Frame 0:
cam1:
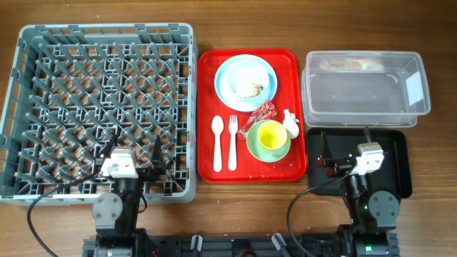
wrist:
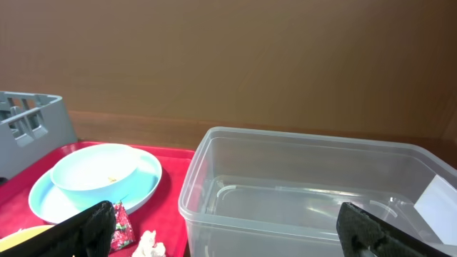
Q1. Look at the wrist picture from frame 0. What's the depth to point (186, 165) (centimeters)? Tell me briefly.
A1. 43.2 cm.

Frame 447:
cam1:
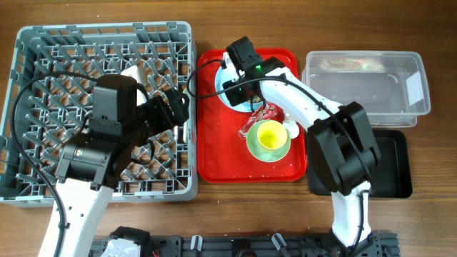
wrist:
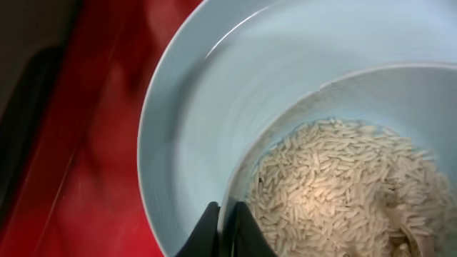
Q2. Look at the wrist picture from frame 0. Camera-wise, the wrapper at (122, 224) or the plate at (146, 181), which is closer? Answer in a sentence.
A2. The wrapper sits closer.

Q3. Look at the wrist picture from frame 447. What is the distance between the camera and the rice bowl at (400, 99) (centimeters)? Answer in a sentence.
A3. The depth is 11.1 cm.

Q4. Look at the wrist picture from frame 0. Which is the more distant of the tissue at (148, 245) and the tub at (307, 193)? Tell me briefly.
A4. The tub.

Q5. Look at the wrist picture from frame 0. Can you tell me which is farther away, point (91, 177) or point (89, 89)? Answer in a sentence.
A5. Point (89, 89) is further.

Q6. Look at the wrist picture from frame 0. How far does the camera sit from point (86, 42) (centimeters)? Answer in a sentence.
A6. It's about 57.7 cm away.

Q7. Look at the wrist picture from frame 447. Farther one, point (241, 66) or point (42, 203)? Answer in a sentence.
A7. Point (42, 203) is farther.

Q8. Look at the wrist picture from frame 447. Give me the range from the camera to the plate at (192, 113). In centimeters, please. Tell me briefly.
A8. Looks like 12.3 cm.

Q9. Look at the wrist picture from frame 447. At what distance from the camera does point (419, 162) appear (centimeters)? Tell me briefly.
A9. About 11.4 cm from the camera.

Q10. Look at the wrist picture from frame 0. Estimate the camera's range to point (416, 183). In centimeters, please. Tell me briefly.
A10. Around 32.6 cm.

